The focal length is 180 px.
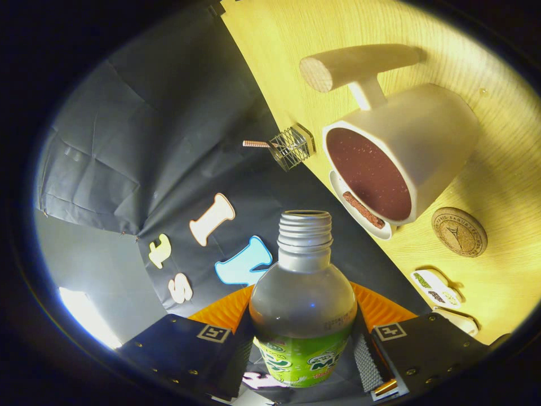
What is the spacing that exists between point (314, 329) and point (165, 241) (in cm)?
113.7

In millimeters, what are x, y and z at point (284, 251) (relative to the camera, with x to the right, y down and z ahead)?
(7, 29, 93)

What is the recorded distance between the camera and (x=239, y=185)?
838 mm

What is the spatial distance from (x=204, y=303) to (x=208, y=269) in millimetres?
215

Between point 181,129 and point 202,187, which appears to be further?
point 202,187

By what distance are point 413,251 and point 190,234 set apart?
36.72 inches

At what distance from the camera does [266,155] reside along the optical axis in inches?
32.76

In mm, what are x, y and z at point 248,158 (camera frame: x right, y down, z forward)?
(-113, -244, 870)

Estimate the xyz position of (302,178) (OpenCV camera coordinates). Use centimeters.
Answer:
(12.6, -11.2, 71.8)

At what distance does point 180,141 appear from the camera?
2.552 ft

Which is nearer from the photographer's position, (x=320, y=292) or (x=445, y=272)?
(x=320, y=292)

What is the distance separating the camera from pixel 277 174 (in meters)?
0.772

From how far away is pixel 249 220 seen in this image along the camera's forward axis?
761 millimetres

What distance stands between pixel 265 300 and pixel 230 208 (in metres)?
0.754

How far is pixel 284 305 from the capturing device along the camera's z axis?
0.079 m

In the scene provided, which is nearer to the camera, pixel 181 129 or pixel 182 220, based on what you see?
pixel 181 129

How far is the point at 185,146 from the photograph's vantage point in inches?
31.87

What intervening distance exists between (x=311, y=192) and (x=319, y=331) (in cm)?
64.2

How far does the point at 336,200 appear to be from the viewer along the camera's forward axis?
63.9cm

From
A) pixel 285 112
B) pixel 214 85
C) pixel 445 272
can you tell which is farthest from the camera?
pixel 214 85

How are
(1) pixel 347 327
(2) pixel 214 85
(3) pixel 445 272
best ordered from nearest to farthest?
(1) pixel 347 327
(3) pixel 445 272
(2) pixel 214 85

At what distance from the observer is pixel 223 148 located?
892 mm

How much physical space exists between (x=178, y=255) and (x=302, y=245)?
1009 mm
